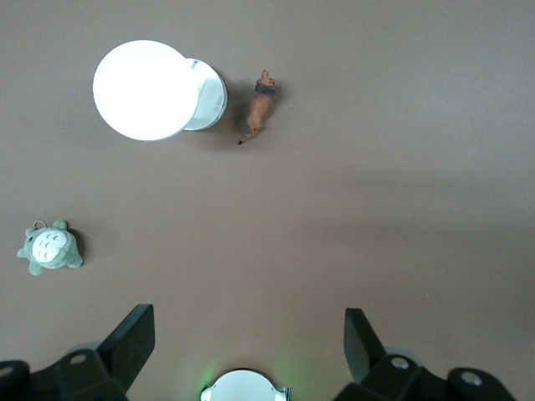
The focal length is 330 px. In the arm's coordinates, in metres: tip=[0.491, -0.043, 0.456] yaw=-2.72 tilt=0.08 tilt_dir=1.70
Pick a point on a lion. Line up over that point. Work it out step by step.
Lion: at (262, 104)
Going straight down, the gripper lands at: (270, 196)
Error right in the image: about -0.008 m
Error up in the image: about 0.163 m
Image right, in the arm's axes = (cos(yaw), sin(yaw)) = (cos(-2.72), sin(-2.72)) = (-0.912, -0.409)
Image up, in the arm's axes = (-sin(yaw), cos(yaw)) = (0.409, -0.912)
Move = error right * image right + error up * image up = -0.008 * (-0.912, -0.409) + 0.163 * (0.409, -0.912) = (0.074, -0.145) m
Goal = tip + move = (0.491, -0.043) + (0.074, -0.145) = (0.565, -0.188) m
Length of the move = sqrt(0.074^2 + (-0.145)^2) = 0.163 m
Already lined up (within 0.02 m)? 0.163 >= 0.02, so no
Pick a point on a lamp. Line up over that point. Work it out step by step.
Lamp: at (144, 90)
Going straight down, the gripper lands at: (270, 196)
Error right in the image: about -0.134 m
Error up in the image: about 0.159 m
Image right, in the arm's axes = (cos(yaw), sin(yaw)) = (cos(-2.72), sin(-2.72)) = (-0.912, -0.409)
Image up, in the arm's axes = (-sin(yaw), cos(yaw)) = (0.409, -0.912)
Move = error right * image right + error up * image up = -0.134 * (-0.912, -0.409) + 0.159 * (0.409, -0.912) = (0.187, -0.090) m
Goal = tip + move = (0.491, -0.043) + (0.187, -0.090) = (0.678, -0.133) m
Length of the move = sqrt(0.187^2 + (-0.090)^2) = 0.208 m
Already lined up (within 0.02 m)? 0.208 >= 0.02, so no
